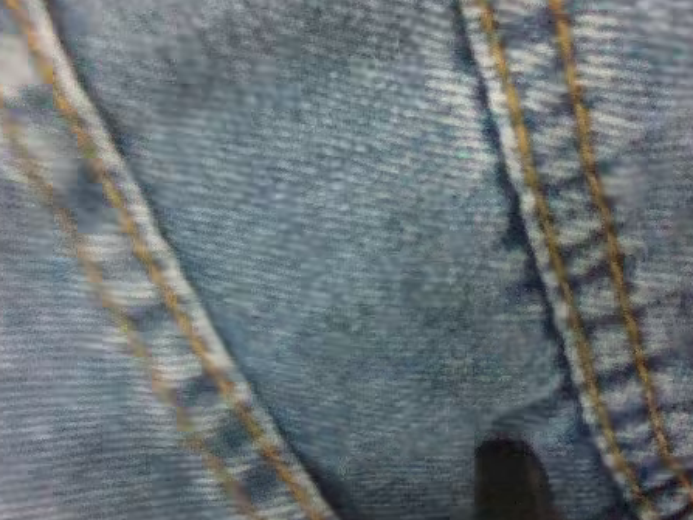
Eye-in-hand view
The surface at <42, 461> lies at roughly 12.4cm from the camera.
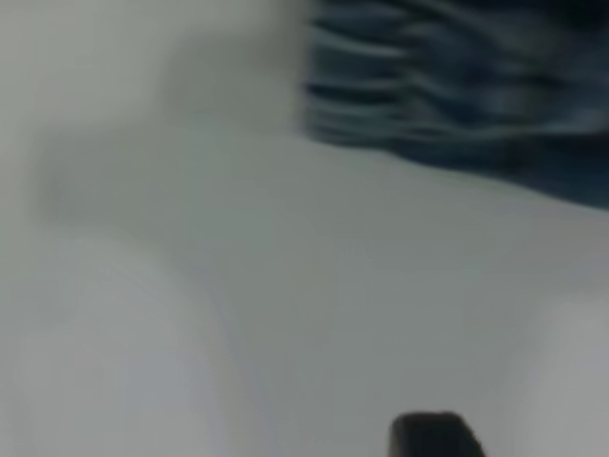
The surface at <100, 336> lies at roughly 26.0cm from the camera.
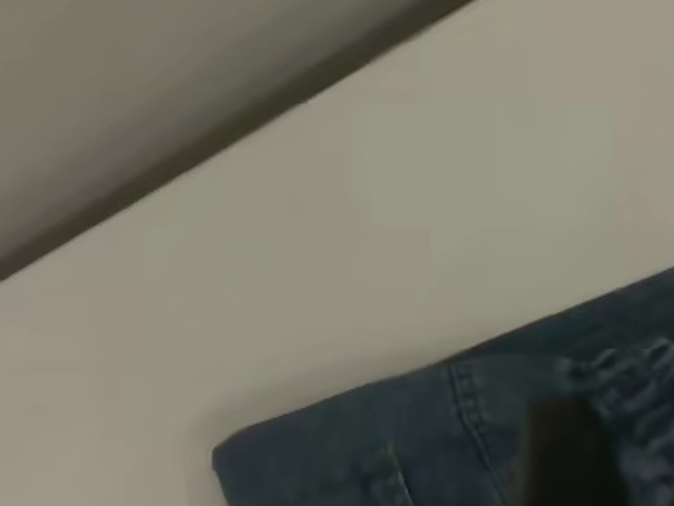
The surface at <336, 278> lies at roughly 56.1cm from the camera.
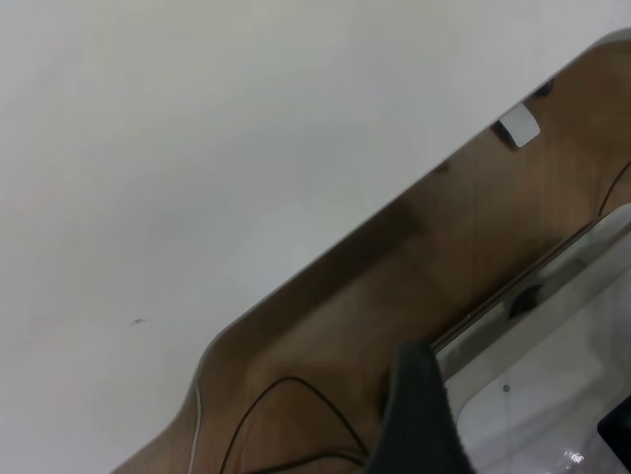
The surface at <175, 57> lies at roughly 38.4cm from the camera.
